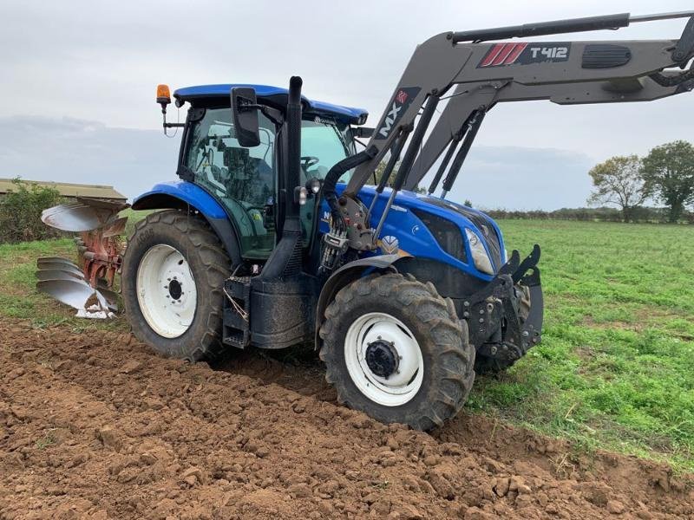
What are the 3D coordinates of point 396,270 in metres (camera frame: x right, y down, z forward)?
(0.36, 0.08, 4.13)

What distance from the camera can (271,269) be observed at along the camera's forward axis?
4.51 meters

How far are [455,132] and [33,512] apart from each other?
13.2ft

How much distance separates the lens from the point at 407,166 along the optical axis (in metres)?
4.12

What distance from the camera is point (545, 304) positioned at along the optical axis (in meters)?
8.36

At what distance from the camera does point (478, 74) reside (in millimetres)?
3961

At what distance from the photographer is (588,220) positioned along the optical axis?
44.4 metres

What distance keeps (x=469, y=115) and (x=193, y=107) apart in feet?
8.08

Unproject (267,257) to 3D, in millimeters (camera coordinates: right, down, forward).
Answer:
(-677, -18, 4863)

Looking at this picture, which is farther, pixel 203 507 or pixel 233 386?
pixel 233 386

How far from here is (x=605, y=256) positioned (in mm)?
15328

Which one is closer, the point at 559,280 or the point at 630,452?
the point at 630,452

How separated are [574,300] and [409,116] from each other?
5.85 m

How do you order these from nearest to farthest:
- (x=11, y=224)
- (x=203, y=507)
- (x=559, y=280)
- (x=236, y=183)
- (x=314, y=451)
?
(x=203, y=507), (x=314, y=451), (x=236, y=183), (x=559, y=280), (x=11, y=224)

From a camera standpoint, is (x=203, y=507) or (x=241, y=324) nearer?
(x=203, y=507)

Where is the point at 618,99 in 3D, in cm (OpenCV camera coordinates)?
(191, -113, 401)

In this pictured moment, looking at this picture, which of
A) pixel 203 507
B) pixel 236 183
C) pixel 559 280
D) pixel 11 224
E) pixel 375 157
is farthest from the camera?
pixel 11 224

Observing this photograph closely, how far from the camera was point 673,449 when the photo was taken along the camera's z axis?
154 inches

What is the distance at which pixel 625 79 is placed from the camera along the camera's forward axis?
11.9 feet

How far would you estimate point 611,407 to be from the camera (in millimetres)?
4527

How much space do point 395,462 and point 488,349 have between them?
46.7 inches

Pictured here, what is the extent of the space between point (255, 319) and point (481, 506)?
2.30m

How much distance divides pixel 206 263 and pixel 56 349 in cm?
189
